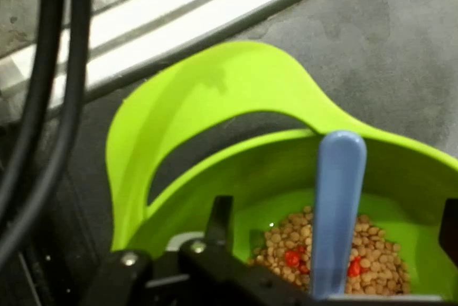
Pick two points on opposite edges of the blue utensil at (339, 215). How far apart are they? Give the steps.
Actual size ≈ 1.6 cm
Edges: (315, 213), (355, 217)
Size in the image = √((355 - 315)² + (217 - 213)²) = 40 px
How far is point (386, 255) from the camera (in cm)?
21.6
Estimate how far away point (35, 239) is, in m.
0.20
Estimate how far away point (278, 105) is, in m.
0.14
